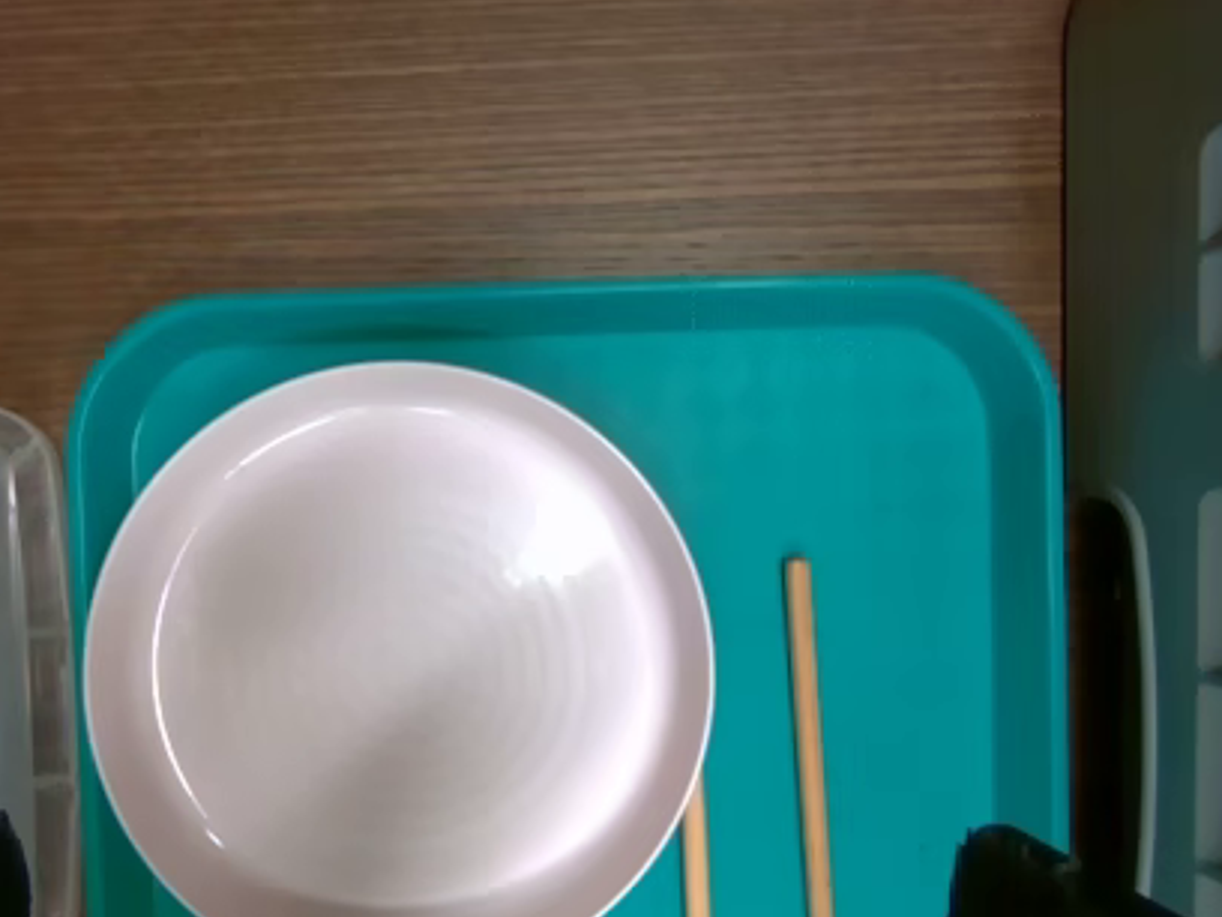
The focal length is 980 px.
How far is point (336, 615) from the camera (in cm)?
30.3
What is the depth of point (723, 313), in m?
0.300
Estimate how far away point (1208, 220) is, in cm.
25.4
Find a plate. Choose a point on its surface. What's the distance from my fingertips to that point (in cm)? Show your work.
Where the fingertips would meet: pixel (481, 863), depth ≈ 9.5 cm
Plate: pixel (399, 669), depth ≈ 30.4 cm
Forward = object depth - fingertip depth = 30.4 - 9.5 = 20.9 cm
Right of the fingertips ≈ -2.8 cm
Down from the fingertips ≈ 1.3 cm
Straight-line distance = √(forward² + right² + down²) = √(20.9² + (-2.8)² + 1.3²) = 21.1 cm
